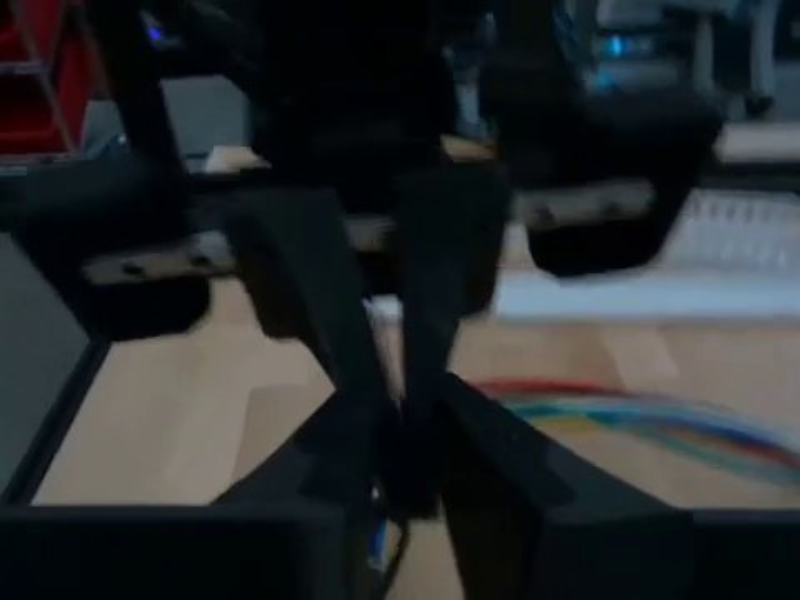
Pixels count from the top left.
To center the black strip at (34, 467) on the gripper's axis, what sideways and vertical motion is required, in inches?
8.3 inches to the left, then 6.3 inches down

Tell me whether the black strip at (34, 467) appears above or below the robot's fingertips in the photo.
below

